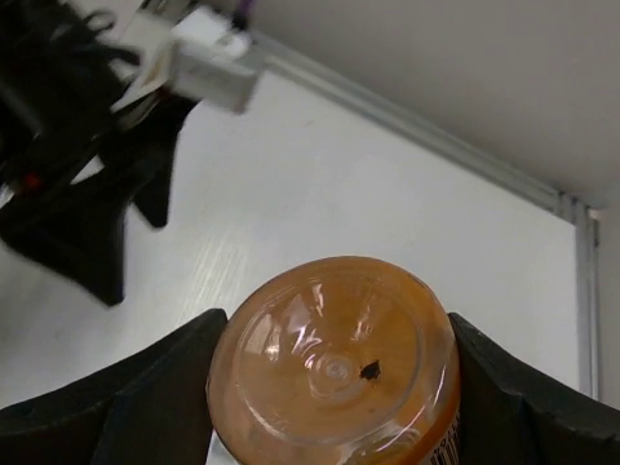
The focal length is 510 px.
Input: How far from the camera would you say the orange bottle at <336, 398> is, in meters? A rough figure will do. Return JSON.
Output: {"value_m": 0.11}
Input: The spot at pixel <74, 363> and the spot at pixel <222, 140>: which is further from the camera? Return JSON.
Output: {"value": "spot at pixel <222, 140>"}
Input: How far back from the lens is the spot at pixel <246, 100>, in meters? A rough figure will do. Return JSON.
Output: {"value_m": 0.27}
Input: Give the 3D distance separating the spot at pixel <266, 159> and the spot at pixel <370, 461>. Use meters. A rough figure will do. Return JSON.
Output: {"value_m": 0.54}
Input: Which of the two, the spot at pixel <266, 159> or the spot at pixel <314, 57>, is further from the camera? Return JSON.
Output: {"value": "spot at pixel <314, 57>"}
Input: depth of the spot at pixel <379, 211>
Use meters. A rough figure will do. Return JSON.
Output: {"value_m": 0.65}
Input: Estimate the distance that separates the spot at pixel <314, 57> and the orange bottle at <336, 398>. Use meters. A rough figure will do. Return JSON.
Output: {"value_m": 0.71}
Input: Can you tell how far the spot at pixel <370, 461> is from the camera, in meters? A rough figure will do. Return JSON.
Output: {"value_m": 0.10}
